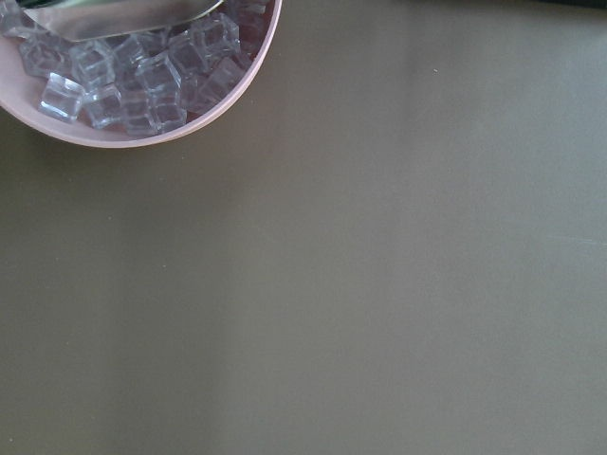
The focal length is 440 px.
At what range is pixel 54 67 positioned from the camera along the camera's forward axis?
293mm

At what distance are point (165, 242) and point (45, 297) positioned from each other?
10.8cm

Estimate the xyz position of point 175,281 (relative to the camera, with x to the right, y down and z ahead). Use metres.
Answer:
(-0.105, 0.045, 0.358)

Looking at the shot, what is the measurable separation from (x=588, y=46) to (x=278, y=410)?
0.389 meters

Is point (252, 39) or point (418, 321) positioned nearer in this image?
point (252, 39)

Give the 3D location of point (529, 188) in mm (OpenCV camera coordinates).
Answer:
(183, -31, 356)

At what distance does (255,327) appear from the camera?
0.360m

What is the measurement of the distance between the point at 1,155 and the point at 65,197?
6.2 cm

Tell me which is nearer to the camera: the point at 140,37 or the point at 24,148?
the point at 140,37

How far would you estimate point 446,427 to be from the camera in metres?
0.365

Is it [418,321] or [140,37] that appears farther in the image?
[418,321]

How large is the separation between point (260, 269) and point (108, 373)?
0.498 ft

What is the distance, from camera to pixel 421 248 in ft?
1.175

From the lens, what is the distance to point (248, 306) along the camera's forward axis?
0.359 m

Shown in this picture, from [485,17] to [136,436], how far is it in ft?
1.460

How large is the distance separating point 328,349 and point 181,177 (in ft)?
0.605

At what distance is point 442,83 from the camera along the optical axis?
0.352 m

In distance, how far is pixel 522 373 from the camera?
0.364 meters

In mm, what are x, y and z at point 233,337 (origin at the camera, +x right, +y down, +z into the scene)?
(-58, 92, 360)

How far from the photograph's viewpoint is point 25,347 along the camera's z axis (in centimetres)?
36.0

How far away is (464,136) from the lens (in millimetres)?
354
